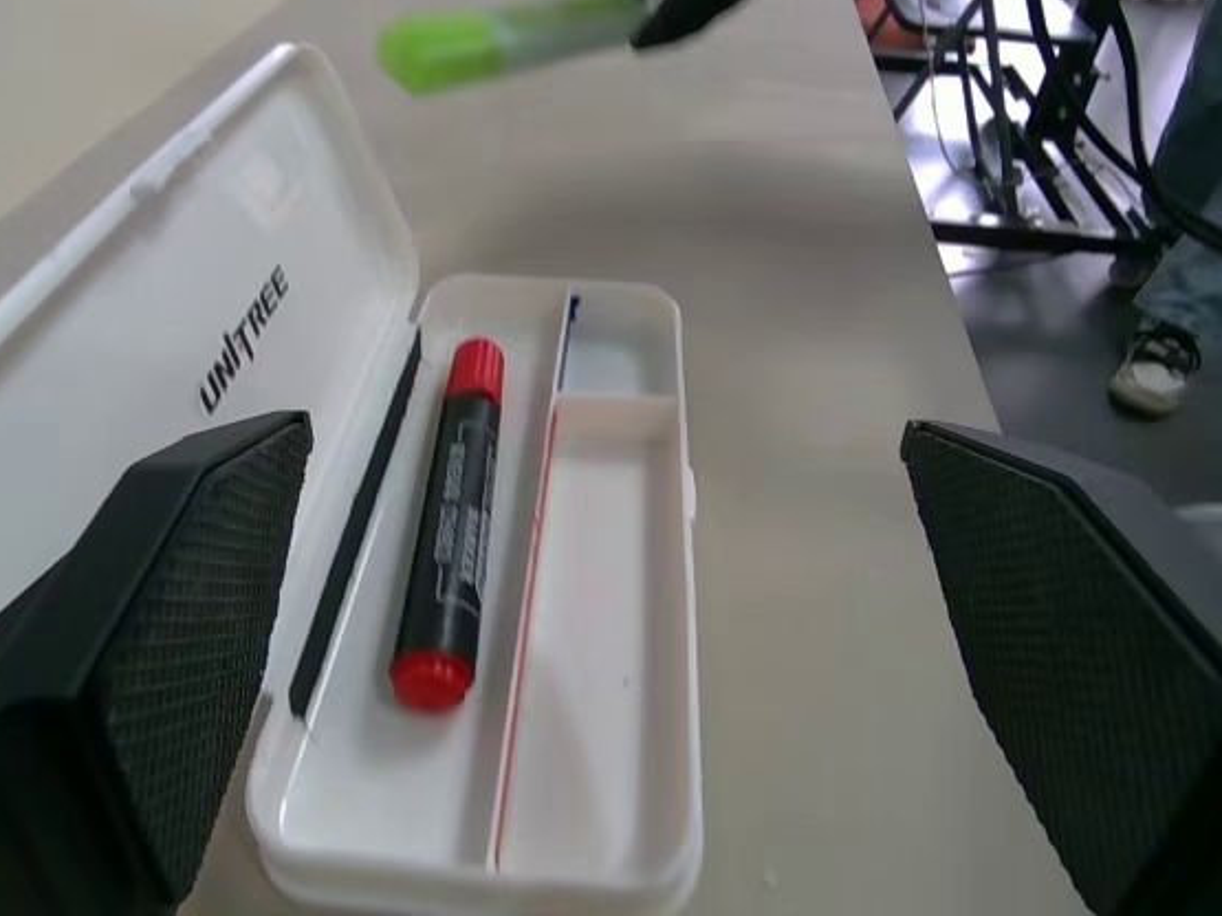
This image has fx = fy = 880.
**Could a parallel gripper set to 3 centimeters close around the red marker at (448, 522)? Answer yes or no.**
yes

